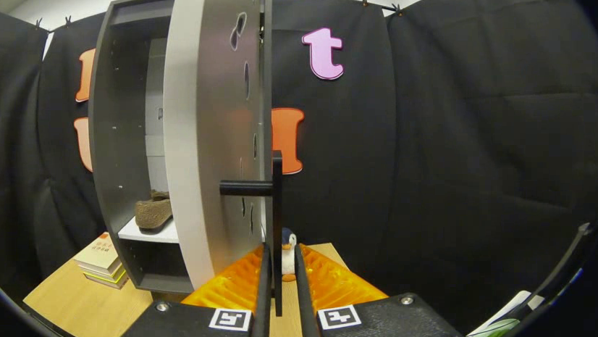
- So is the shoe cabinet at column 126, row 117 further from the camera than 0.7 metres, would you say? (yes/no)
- No
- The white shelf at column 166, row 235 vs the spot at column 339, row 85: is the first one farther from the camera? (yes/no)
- No
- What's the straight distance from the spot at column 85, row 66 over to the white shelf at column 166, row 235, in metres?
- 0.950 metres
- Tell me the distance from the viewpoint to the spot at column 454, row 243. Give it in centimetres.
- 88.5 centimetres
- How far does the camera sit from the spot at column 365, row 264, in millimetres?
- 1256 millimetres
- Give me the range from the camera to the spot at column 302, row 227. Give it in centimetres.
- 108.0 centimetres
